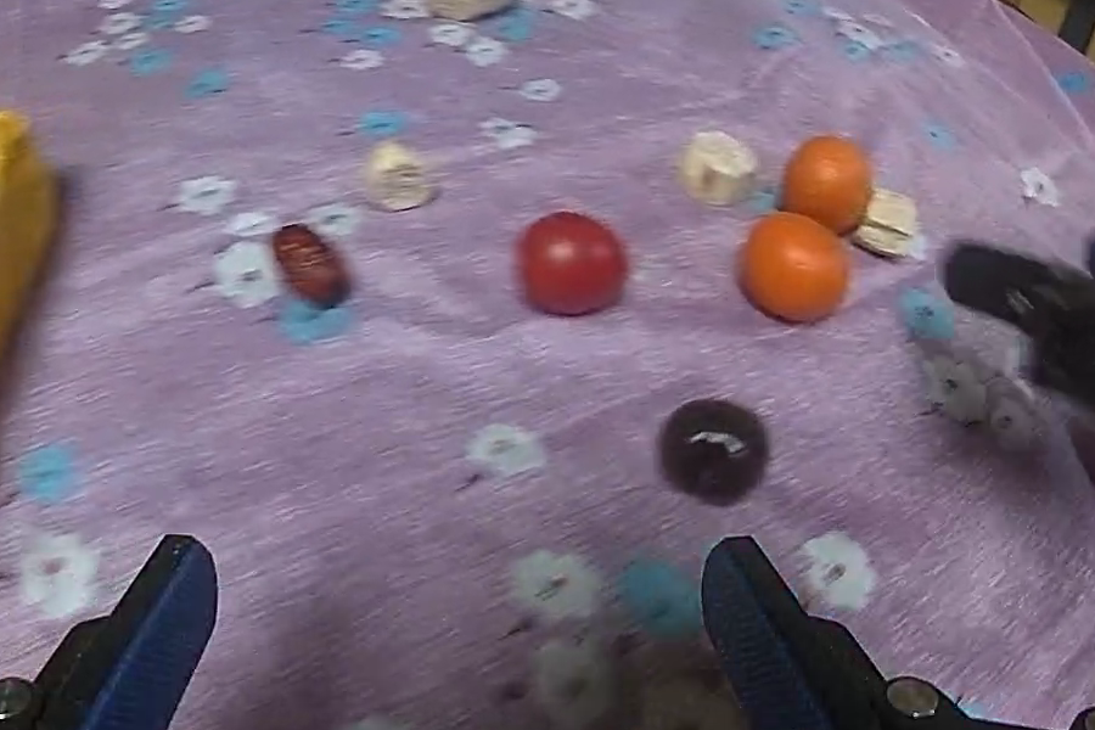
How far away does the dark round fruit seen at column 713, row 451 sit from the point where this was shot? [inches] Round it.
7 inches
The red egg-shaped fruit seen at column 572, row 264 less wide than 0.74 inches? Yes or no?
no
